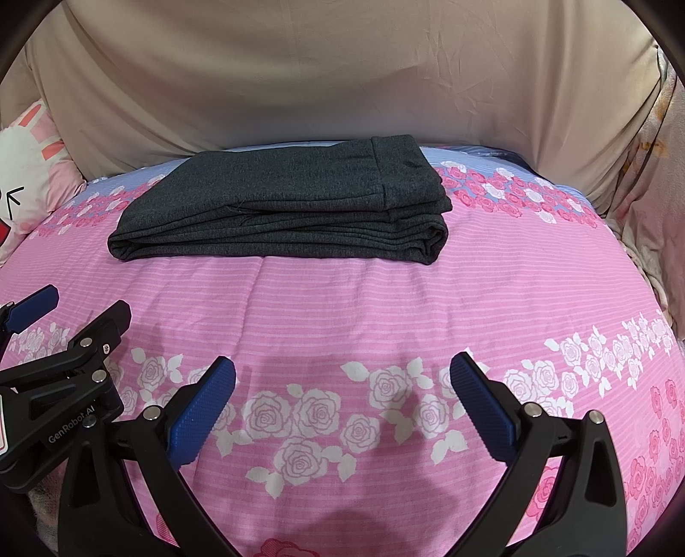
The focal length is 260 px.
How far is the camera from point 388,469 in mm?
99

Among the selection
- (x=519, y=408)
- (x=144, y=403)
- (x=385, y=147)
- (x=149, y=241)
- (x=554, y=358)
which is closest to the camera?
(x=519, y=408)

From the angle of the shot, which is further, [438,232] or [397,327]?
[438,232]

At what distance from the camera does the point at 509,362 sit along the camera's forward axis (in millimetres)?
137

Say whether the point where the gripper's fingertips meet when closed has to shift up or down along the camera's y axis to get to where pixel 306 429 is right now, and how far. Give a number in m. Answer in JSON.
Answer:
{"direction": "down", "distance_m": 0.037}

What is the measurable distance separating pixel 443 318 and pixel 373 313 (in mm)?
47

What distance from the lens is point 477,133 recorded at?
370 mm

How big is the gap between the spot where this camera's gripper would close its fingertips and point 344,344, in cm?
1.8

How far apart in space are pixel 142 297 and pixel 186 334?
0.210ft

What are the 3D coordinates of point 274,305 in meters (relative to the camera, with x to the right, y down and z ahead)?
(-0.044, 0.017, 0.168)

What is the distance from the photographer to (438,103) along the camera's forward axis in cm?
31.0

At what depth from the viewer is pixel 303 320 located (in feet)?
0.53

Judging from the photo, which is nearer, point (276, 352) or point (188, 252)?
point (276, 352)

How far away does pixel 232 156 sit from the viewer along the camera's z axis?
0.945 feet

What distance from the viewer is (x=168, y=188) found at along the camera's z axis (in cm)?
23.6

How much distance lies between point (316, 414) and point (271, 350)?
0.05 metres

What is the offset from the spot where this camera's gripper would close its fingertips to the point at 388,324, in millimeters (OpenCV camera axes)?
(27, -8, 28)

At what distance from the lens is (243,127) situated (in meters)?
0.35

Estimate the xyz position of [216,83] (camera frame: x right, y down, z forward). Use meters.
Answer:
(-0.175, -0.273, 0.261)

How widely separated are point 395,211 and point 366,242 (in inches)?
1.33

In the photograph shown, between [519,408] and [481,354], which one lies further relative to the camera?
[481,354]

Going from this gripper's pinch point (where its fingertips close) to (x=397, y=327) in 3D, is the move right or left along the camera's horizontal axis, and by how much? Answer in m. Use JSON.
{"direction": "right", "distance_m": 0.033}

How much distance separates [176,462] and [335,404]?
85 millimetres

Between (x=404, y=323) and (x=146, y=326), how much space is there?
7.03 inches

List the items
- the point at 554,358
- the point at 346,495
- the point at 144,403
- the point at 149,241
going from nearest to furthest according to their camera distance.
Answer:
the point at 346,495 < the point at 144,403 < the point at 554,358 < the point at 149,241

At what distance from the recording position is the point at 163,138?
35.0 centimetres

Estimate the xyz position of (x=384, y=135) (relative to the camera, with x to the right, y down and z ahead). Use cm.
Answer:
(6.9, -23.0, 37.4)
